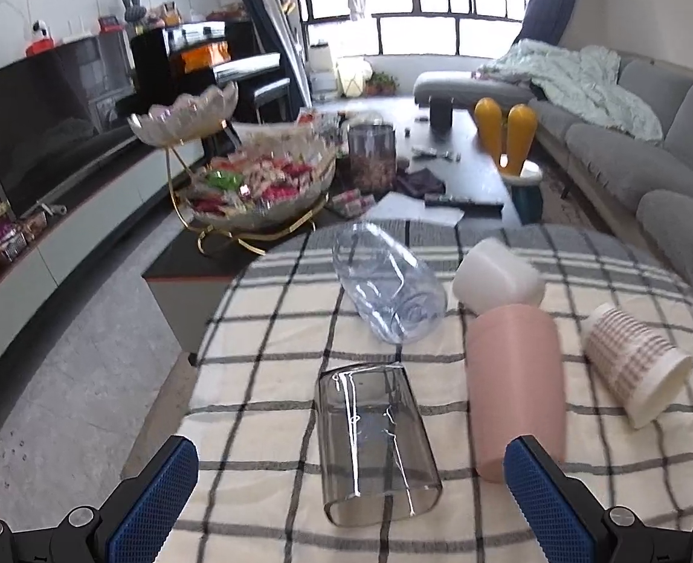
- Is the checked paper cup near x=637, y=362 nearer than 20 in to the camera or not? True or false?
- True.
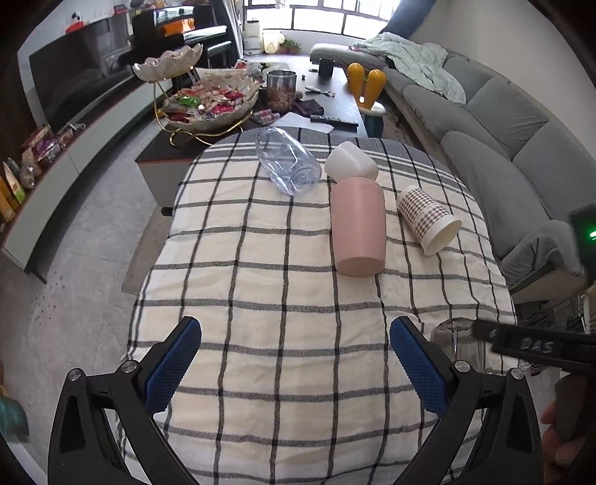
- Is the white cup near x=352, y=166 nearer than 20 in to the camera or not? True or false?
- True.
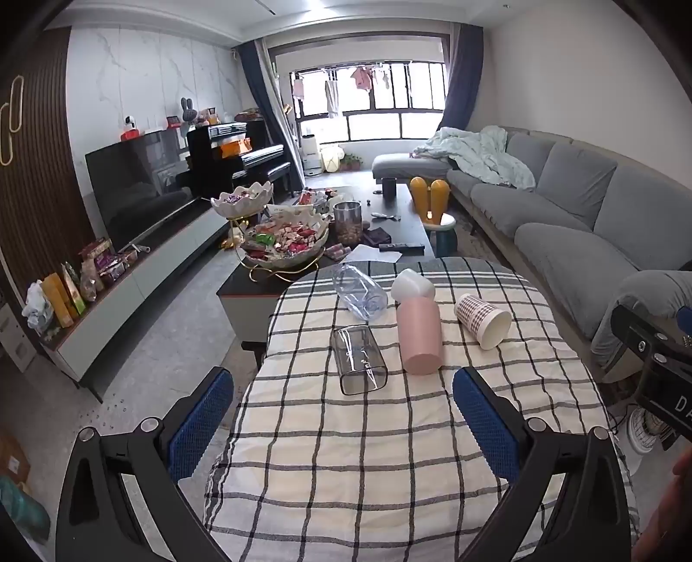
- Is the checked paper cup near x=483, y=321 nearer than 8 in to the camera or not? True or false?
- False.
